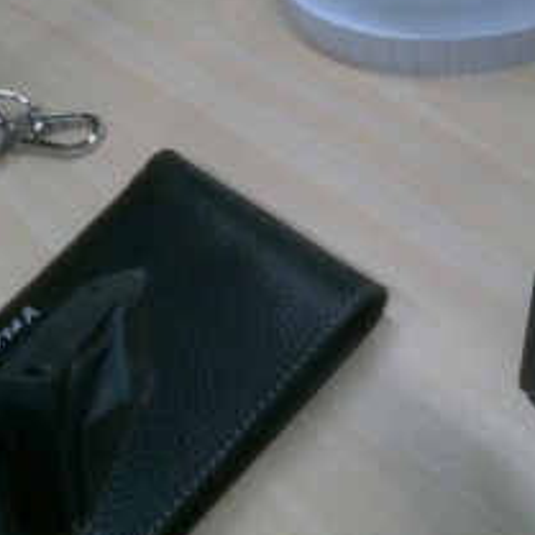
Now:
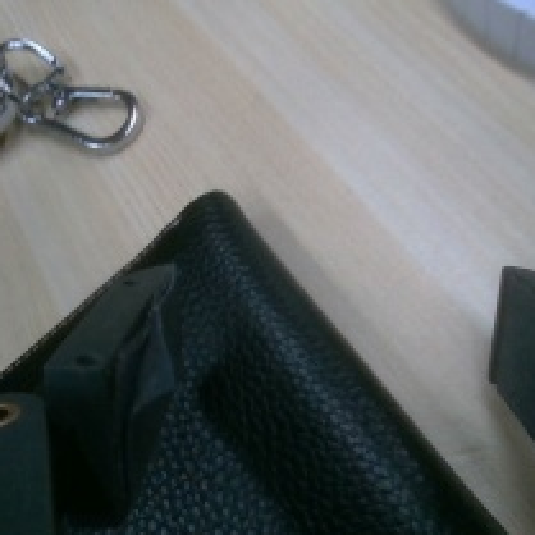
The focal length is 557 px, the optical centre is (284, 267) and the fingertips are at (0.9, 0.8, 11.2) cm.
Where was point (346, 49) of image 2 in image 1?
[246, 71]
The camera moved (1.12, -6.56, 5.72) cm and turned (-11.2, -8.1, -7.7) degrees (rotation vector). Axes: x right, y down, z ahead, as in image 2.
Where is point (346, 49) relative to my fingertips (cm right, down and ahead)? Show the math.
In image 1: (246, 71)
Lens distortion: small
Corrected for the turn = (246, 71) rotated by (11.2, 8.1, 7.7) degrees = (362, -61)
Disparity in y = -61 − 49 = -110 px
Pixels from centre = -61 − 267 = -328 px
Depth = (focal length × move down − pixels from centre × move ahead) ÷ disparity = (557 × (-6.56) − (-328) × 5.72) ÷ (-110) = (-3653.92 − (-1876.16)) ÷ (-110) = -1777.76 ÷ (-110) = 16.2 cm
Right of the camera = (x − centre x) × depth ÷ focal length = (346 − 284) × 16.2 ÷ 557 = 1.8 cm
Down from the camera = (y − centre y) × depth ÷ focal length = (49 − 267) × 16.2 ÷ 557 = -6.3 cm
Offset = (right, down, depth) − fingertips = (1.8, -6.3, 16.2) − (0.9, 0.8, 11.2) = (0.9, -7.1, 5.0) cm
Between the fingers? no
